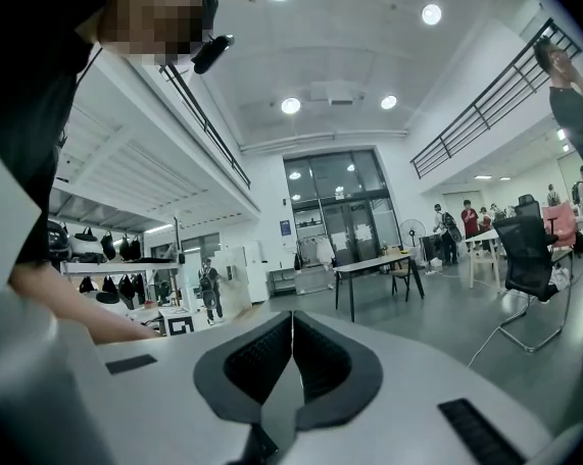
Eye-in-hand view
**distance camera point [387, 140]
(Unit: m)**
4.9

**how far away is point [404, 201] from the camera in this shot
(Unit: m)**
4.5

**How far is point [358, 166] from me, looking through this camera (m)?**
5.1

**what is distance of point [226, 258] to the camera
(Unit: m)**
4.0

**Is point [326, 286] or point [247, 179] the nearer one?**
point [326, 286]

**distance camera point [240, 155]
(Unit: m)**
4.7

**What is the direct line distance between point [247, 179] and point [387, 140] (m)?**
5.4

